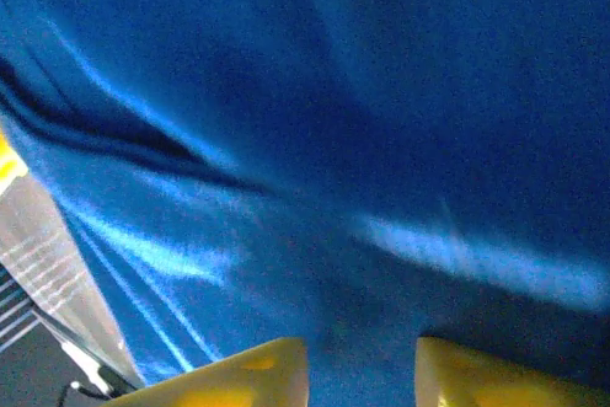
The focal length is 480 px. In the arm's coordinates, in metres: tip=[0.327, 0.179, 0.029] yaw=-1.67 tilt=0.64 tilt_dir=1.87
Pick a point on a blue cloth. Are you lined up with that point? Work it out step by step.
Blue cloth: at (356, 118)
Spot straight below the gripper: (391, 319)
Offset right in the image: about -0.013 m
Offset up in the image: about 0.040 m
Image right, in the arm's axes = (cos(yaw), sin(yaw)) = (cos(-1.67), sin(-1.67)) = (-0.099, -0.995)
Image up, in the arm's axes = (-sin(yaw), cos(yaw)) = (0.995, -0.099)
Move = offset right * image right + offset up * image up = -0.013 * (-0.099, -0.995) + 0.040 * (0.995, -0.099) = (0.041, 0.009) m
Goal = tip + move = (0.327, 0.179) + (0.041, 0.009) = (0.368, 0.188) m
Distance to move = sqrt(0.041^2 + 0.009^2) = 0.042 m
Lined up (within 0.02 m)? 0.042 >= 0.02, so no
